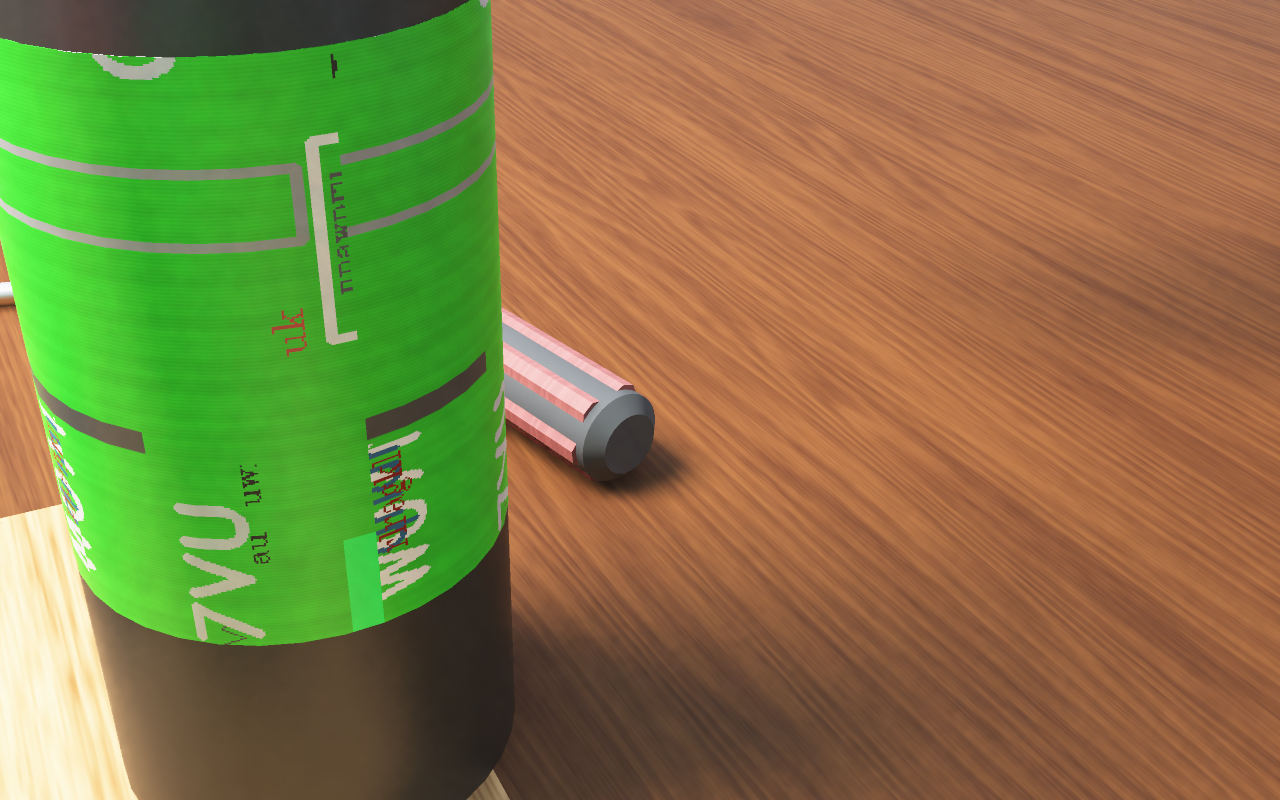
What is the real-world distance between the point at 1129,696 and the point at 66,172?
17.8cm

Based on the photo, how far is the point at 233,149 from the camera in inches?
5.73

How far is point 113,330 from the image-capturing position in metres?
0.158

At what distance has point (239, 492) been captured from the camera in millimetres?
167

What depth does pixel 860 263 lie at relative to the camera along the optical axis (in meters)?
0.368

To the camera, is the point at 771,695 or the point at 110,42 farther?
the point at 771,695

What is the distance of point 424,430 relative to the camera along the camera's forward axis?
6.86 inches

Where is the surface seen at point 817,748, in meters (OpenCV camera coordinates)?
(0.027, 0.054, 0.222)

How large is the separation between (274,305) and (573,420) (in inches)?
4.79

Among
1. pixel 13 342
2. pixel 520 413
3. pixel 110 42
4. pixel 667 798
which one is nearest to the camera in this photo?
pixel 110 42

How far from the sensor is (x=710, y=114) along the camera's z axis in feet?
1.507

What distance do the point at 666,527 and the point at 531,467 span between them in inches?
1.29

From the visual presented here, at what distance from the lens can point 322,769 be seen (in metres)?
0.192

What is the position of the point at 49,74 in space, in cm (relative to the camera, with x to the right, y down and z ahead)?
(-5.9, -3.2, 14.3)

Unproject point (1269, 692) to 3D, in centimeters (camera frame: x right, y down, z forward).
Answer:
(10.3, 4.8, 23.4)

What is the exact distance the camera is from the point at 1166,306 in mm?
351

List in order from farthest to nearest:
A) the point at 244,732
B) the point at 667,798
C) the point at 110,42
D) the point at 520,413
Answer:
the point at 520,413
the point at 667,798
the point at 244,732
the point at 110,42

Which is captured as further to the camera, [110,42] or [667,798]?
[667,798]

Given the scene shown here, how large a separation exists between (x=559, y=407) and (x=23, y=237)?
130 millimetres

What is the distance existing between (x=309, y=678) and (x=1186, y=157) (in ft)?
1.130

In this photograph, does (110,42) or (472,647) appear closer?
(110,42)

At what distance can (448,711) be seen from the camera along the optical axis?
0.199 m

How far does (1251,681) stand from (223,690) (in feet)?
0.535
